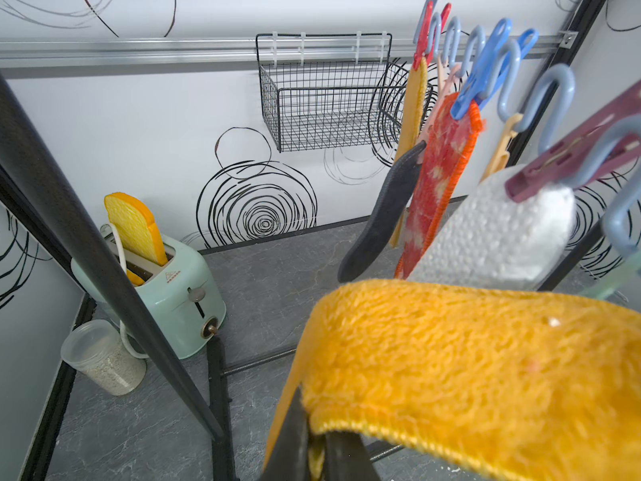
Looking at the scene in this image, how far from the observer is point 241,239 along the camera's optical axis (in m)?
0.735

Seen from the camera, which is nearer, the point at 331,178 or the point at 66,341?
the point at 66,341

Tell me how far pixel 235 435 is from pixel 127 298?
347mm

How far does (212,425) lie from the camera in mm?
345

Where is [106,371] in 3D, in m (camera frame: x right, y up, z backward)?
(-0.323, -0.184, -0.397)

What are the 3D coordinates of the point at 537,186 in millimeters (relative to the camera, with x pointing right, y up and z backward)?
(71, 17, -89)

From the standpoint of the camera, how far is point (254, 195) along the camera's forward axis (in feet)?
2.221

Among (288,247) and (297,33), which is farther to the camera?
(288,247)

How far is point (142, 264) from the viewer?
43.8cm

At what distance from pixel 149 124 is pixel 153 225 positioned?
20.8 centimetres

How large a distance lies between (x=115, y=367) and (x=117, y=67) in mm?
452

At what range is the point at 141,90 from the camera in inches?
18.53

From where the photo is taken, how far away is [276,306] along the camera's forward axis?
574mm

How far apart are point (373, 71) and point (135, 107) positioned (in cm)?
47.1

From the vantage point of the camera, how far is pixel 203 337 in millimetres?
479

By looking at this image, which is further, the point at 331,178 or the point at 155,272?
the point at 331,178

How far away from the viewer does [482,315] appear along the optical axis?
3.13 inches
